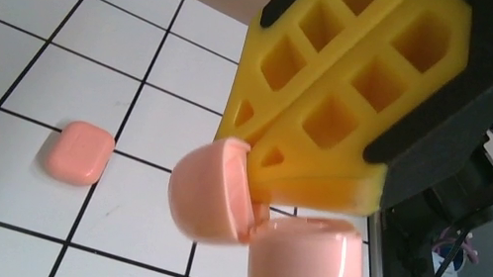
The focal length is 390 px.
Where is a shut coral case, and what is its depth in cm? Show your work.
Location: (77, 150)
Edges: (65, 182), (93, 126)
Size in pixels = √((93 - 65)² + (182 - 126)²) = 63 px
Actual size ≈ 5.6 cm
Distance = focal length × actual size / size in pixels = 390 × 5.6 / 63 = 34.7 cm
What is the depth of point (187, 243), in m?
0.36
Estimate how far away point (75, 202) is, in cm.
32.9
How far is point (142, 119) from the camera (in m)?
0.40
